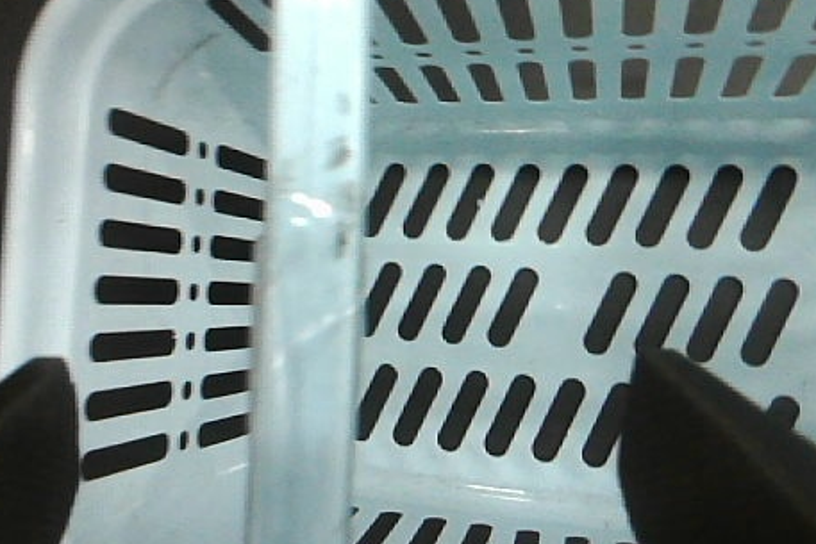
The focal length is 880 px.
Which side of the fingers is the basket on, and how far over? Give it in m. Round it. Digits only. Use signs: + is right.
+0.08
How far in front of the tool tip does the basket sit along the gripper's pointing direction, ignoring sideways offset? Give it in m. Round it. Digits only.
0.23
